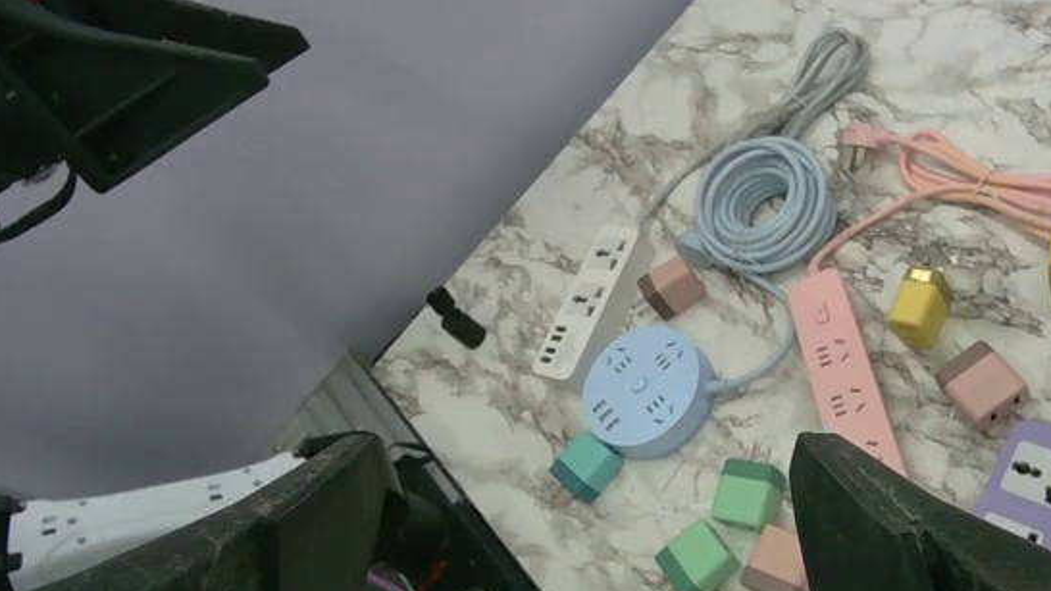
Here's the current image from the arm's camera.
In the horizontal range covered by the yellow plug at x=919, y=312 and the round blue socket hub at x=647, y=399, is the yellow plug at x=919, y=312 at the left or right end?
Right.
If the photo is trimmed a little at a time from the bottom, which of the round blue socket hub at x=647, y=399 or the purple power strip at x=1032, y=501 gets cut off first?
The purple power strip.
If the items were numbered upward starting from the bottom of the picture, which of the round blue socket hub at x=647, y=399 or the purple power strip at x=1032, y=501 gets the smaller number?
The purple power strip.
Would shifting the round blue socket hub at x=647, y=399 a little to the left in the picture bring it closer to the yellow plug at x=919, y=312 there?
No.
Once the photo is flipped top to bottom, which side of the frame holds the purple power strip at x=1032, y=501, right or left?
Right.
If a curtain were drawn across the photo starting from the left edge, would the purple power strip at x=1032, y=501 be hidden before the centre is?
No.
